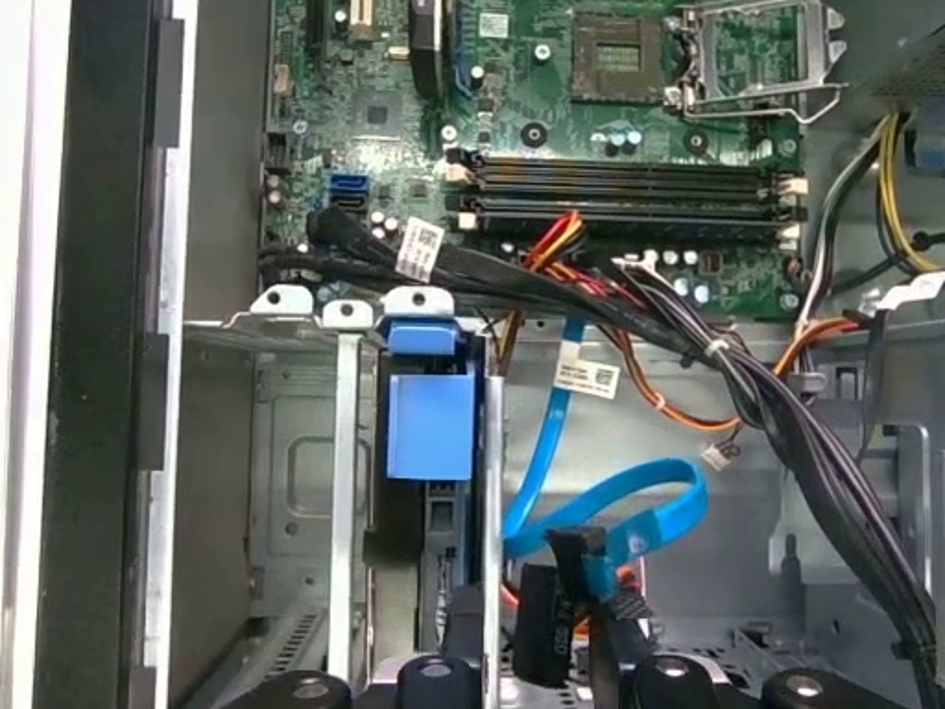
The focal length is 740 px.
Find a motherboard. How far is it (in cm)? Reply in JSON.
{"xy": [504, 58], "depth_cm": 33.6}
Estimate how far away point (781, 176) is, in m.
0.326
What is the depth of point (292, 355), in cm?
33.3
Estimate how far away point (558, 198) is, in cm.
32.1
